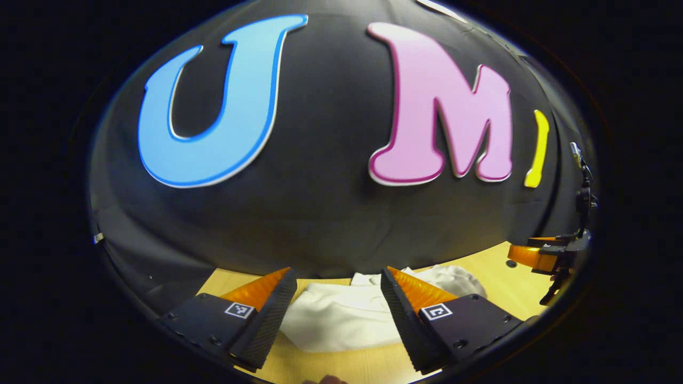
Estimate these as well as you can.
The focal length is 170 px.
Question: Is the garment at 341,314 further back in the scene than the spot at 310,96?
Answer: yes

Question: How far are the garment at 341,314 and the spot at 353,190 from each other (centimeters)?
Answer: about 29.9 cm

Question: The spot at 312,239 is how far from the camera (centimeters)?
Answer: about 26.8 cm

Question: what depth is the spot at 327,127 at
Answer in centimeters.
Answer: about 18.9 cm

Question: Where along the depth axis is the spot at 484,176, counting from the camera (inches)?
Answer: about 9.4 in

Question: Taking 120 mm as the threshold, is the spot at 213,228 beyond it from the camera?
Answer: yes

